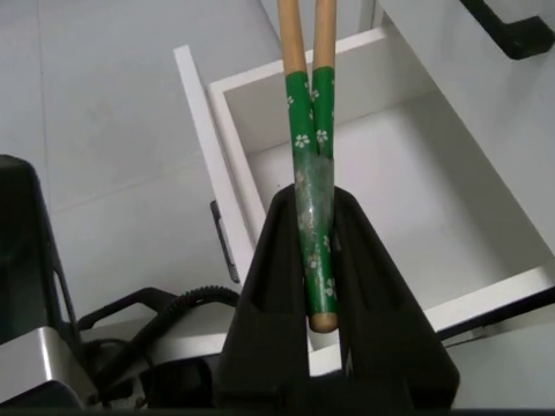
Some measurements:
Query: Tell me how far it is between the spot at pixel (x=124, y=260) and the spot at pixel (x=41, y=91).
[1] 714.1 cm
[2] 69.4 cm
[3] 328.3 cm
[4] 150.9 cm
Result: 2
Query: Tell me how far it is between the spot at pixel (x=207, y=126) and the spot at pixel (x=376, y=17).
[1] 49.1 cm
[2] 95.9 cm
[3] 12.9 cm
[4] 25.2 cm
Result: 4
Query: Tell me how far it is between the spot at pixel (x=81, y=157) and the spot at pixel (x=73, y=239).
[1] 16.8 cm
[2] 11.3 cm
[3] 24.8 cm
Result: 3
